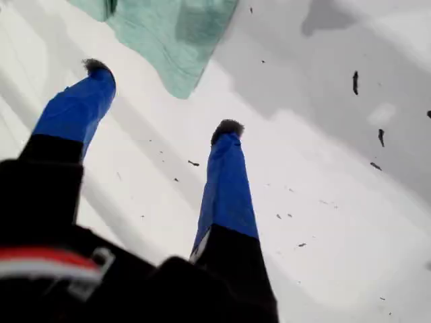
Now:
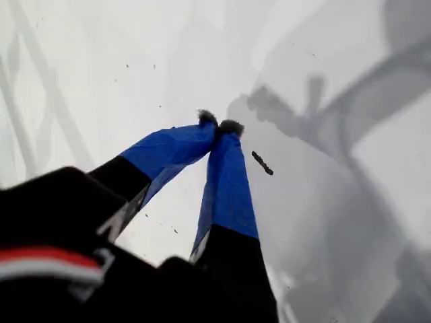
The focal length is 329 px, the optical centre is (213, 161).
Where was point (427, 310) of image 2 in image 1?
out of view
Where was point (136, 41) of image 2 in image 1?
out of view
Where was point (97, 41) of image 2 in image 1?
out of view
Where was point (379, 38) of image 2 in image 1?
out of view
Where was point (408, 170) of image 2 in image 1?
out of view
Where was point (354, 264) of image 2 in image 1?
out of view
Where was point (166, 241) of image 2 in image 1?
[278, 199]
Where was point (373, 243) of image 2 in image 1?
out of view
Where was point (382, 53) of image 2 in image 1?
out of view
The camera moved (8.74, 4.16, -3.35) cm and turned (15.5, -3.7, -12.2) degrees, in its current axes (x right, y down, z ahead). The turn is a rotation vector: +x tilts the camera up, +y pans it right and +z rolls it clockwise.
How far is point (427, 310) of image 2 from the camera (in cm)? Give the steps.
In image 1: out of view, so can't triangulate
Depth ≈ 14.3 cm
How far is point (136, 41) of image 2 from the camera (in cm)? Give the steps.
In image 1: out of view, so can't triangulate
Depth ≈ 24.1 cm
